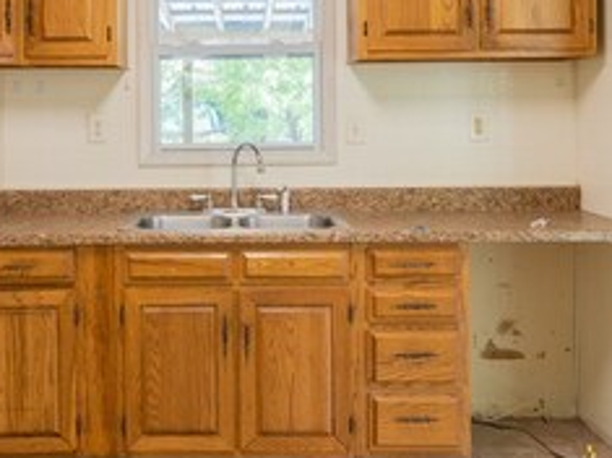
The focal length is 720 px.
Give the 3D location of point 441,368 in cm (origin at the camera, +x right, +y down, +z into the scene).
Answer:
(46, 47, 275)

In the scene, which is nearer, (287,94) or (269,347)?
(269,347)

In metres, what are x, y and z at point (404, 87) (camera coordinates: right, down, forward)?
(0.42, -0.65, 3.23)

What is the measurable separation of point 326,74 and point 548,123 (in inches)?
39.3

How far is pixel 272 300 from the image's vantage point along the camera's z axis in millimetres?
2665

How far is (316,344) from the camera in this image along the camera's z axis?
107 inches

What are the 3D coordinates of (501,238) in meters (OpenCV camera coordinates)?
(0.66, 0.01, 2.66)

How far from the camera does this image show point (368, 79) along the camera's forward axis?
10.5ft

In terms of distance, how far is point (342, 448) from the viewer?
2.76 m

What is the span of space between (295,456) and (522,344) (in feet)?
4.08

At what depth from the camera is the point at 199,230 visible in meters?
2.85

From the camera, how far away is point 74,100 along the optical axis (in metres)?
3.07

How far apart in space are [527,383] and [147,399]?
5.68 feet

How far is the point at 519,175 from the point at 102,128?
6.10 ft

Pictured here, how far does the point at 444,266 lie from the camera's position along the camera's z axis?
2704mm

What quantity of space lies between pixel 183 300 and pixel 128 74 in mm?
1099

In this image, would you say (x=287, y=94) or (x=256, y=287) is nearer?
(x=256, y=287)

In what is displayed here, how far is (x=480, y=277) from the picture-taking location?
11.0 feet

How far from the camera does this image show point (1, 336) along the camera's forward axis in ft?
8.42

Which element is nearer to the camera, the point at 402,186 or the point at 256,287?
the point at 256,287

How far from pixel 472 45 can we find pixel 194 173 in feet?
4.25
